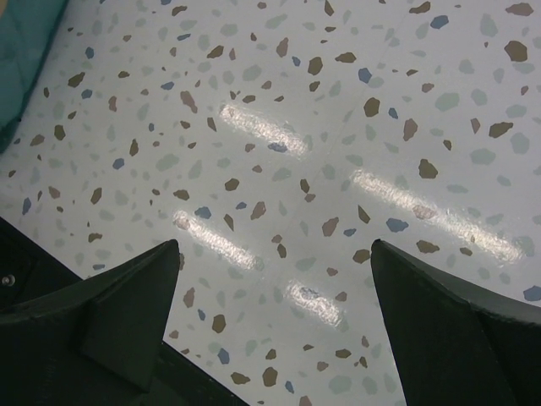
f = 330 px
Camera-to-point at (132,221) range, in mm? Tell me briefly.

It's 365 millimetres away.

The point at (237,163) — depth, in mm? Tell me briefly.

The depth is 340 millimetres.

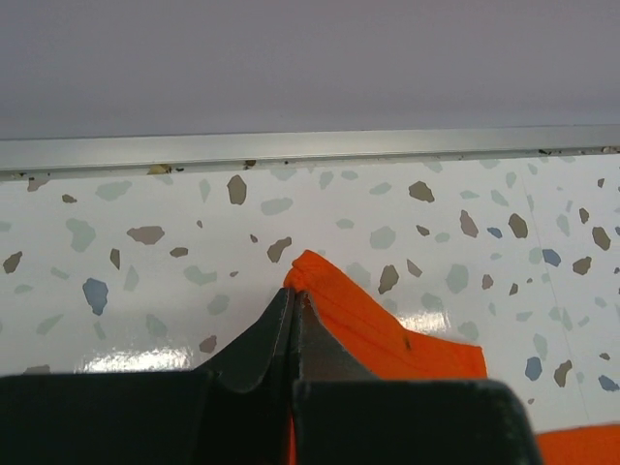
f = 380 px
Camera-to-point at (603,363) range, in mm? Tell me briefly.

It's 257 millimetres away.

The point at (293,154) — depth, in mm? Tell me briefly.

The depth is 261 millimetres.

